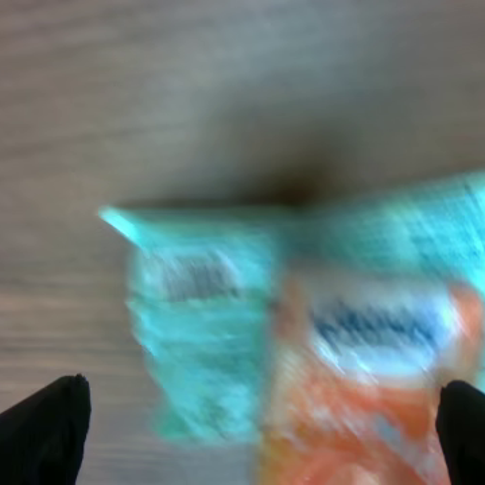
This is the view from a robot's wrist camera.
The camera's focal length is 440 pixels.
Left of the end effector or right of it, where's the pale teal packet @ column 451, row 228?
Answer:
right
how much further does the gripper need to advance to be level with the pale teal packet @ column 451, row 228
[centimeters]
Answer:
3.6
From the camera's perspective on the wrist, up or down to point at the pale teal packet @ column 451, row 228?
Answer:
up
